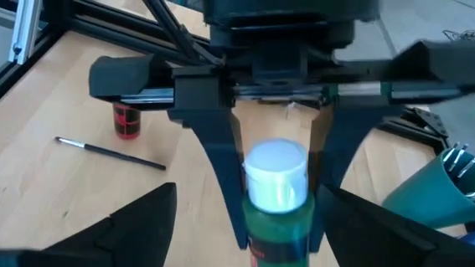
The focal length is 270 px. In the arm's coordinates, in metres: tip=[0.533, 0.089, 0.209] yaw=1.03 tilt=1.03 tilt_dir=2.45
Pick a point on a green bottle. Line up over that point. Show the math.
Green bottle: pixel (277, 222)
Where the gripper would land: (247, 201)
Gap right in the picture ≈ 0.014 m
Gap up in the picture ≈ -0.007 m
Picture right, in the arm's axes = (cos(yaw), sin(yaw)) = (cos(1.03), sin(1.03)) = (0.515, 0.857)
Picture up, in the arm's axes = (-sin(yaw), cos(yaw)) = (-0.857, 0.515)
Move = gap right × picture right + gap up × picture up = 0.014 × (0.515, 0.857) + (-0.007) × (-0.857, 0.515) = (0.013, 0.008) m
Target = tip + move = (0.533, 0.089) + (0.013, 0.008) = (0.546, 0.097) m
Distance to move = √(0.013² + 0.008²) = 0.015 m
Already lined up (within 0.02 m)? 0.015 < 0.02, so yes
